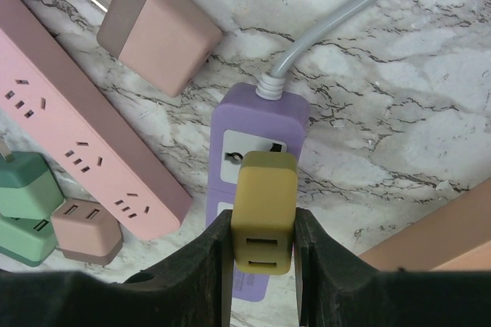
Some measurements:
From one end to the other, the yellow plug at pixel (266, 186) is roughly 5.5 centimetres.
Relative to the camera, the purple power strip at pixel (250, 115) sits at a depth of 15.5 centimetres.
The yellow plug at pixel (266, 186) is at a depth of 13.4 centimetres.
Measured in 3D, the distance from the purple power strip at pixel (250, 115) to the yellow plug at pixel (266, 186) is 4.1 centimetres.
